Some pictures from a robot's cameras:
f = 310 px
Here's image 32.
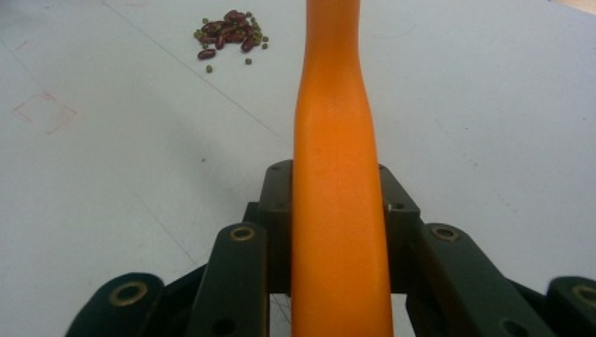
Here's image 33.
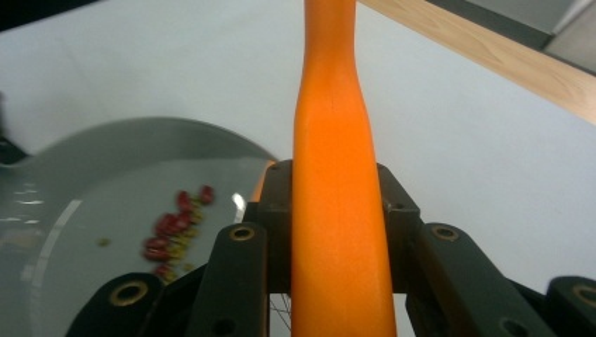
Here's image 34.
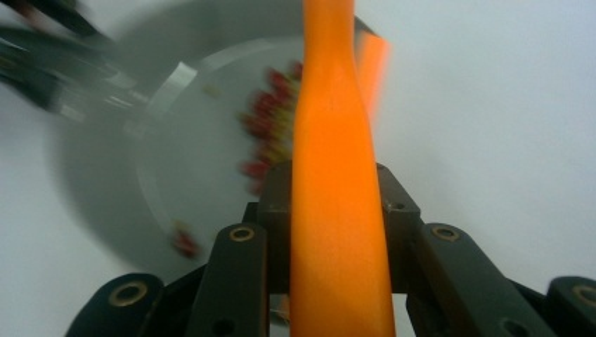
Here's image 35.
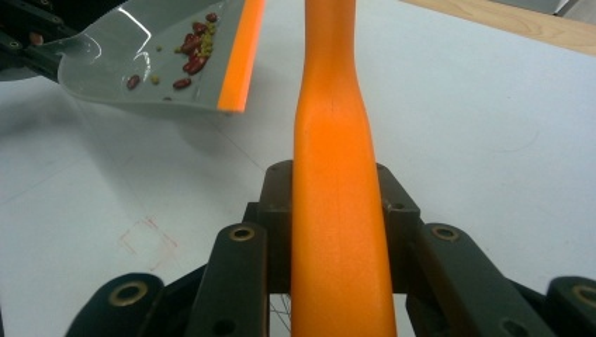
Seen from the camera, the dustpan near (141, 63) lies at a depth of 27.0 centimeters.
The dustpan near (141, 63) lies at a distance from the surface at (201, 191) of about 13.0 centimeters.
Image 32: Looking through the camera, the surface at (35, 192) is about 18.9 centimeters away.
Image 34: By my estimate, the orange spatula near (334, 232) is 7.2 centimeters from the camera.
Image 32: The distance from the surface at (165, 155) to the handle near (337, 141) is 15.5 centimeters.
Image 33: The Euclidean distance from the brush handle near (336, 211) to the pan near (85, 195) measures 21.0 centimeters.
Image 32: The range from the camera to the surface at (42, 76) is 24.3 centimeters.
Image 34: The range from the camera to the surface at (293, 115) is 17.7 centimeters.
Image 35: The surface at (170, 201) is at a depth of 24.3 centimeters.
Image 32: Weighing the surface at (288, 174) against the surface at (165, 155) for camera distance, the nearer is the surface at (288, 174).
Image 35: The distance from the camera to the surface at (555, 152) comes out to 22.6 centimeters.
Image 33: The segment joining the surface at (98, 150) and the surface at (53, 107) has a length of 10.1 centimeters.
